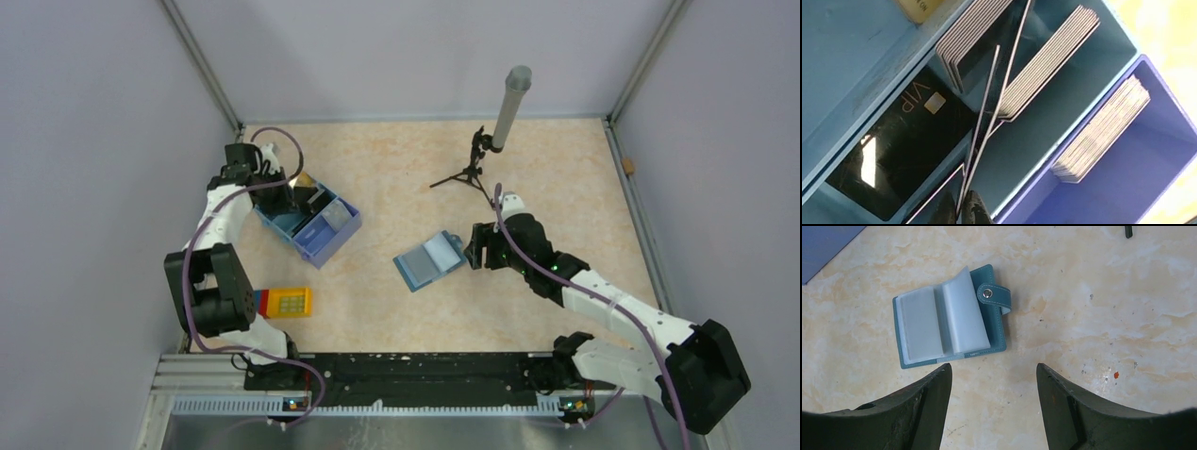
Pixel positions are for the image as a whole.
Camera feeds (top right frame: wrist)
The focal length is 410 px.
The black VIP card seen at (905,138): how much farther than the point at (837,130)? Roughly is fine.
67 mm

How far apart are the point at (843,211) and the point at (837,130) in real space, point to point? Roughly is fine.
71 mm

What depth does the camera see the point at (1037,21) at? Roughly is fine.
222 mm

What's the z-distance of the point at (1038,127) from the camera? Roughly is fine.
205 mm

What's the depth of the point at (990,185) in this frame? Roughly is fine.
198 mm

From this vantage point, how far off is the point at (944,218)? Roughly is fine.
111 mm

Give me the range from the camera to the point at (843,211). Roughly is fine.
215 mm

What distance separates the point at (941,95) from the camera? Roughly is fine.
236 mm

